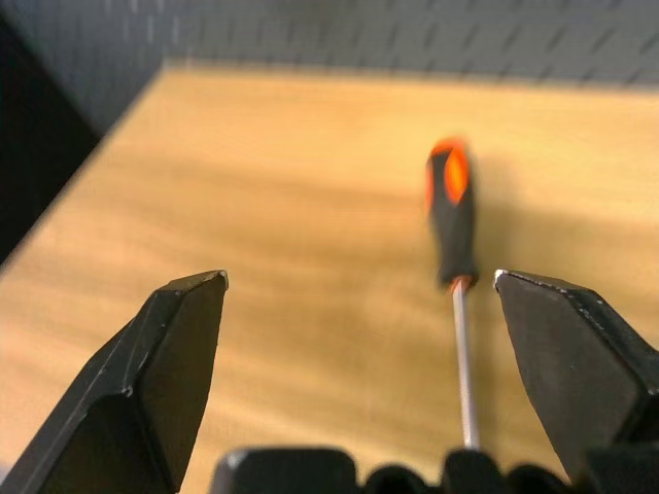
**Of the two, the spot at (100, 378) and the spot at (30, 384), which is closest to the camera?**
The spot at (100, 378)

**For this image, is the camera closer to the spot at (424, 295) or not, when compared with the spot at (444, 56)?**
Yes

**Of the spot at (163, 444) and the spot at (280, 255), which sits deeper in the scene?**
The spot at (280, 255)

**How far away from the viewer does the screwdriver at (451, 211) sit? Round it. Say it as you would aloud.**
Twenty centimetres

